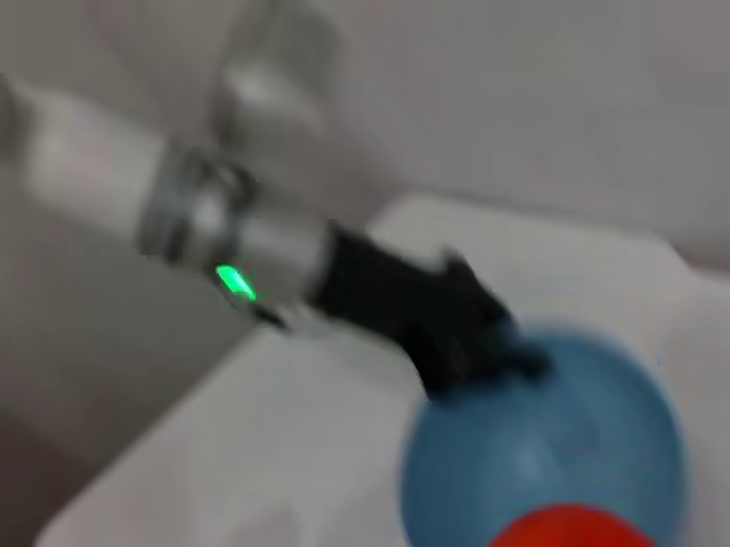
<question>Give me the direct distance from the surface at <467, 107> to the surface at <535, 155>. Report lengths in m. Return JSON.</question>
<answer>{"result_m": 0.073}</answer>
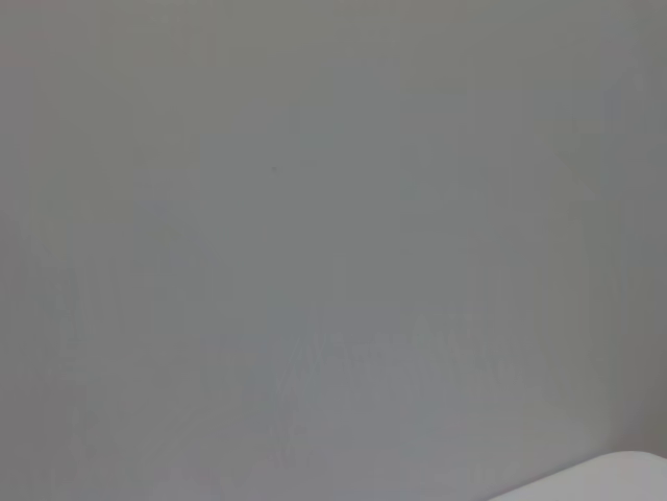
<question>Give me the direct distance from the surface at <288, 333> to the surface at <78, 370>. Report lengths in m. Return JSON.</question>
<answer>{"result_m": 0.127}</answer>
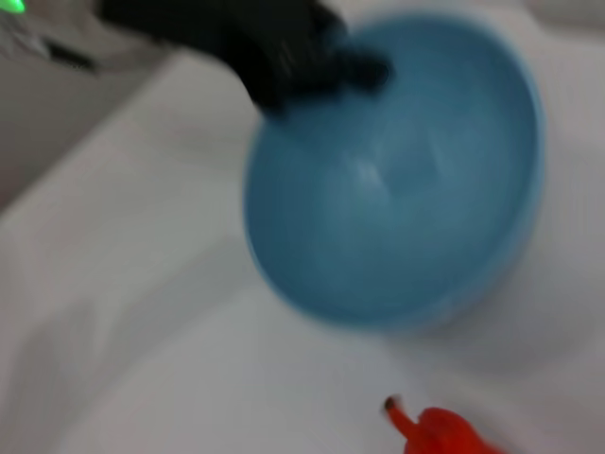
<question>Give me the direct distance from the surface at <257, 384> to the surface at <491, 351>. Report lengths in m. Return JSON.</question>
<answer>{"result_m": 0.152}</answer>
